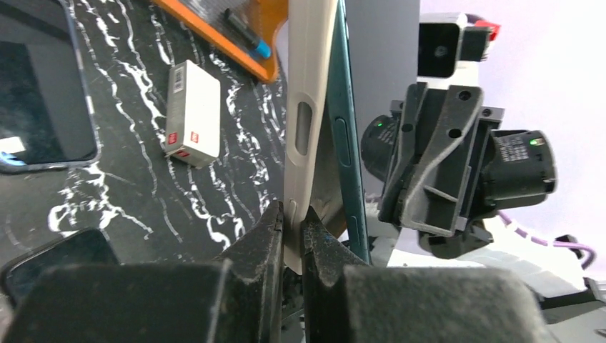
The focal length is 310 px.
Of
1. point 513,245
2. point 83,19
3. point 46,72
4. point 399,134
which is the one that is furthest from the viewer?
point 513,245

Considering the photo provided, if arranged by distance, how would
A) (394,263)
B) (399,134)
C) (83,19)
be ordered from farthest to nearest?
1. (394,263)
2. (83,19)
3. (399,134)

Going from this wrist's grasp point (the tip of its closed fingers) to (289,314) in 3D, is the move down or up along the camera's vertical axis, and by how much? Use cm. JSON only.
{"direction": "down", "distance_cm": 19.5}

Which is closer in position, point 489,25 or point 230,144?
point 489,25

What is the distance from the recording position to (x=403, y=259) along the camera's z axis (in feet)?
1.601

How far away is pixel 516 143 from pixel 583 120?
1.469 ft

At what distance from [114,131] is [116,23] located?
12.1cm

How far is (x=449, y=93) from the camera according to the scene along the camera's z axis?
0.206 metres

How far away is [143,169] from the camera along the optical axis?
1.040 ft

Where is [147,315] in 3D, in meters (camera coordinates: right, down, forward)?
(-0.015, 0.014, 0.031)

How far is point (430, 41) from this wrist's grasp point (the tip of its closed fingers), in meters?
0.171

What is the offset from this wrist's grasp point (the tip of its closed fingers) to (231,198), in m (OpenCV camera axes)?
(-0.090, 0.016, 0.285)

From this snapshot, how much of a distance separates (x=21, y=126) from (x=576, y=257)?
0.614m

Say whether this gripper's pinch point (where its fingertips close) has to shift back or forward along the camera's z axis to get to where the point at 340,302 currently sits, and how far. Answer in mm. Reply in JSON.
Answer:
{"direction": "back", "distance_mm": 113}

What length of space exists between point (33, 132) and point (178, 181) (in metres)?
0.144

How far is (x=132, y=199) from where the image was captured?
0.981ft

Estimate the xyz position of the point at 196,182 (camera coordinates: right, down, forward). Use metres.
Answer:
(-0.125, 0.010, 0.380)

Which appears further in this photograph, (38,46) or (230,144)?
(230,144)

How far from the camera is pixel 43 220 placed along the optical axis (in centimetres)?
23.0

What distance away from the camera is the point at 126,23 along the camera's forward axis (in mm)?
336

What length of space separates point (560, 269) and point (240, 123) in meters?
0.475

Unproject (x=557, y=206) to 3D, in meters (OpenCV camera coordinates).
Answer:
(0.527, 0.064, 0.617)

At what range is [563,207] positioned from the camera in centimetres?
61.5

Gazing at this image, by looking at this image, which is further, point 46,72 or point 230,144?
point 230,144

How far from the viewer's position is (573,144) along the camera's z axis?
57.2 centimetres

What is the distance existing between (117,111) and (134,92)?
34mm

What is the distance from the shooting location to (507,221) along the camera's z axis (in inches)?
14.62
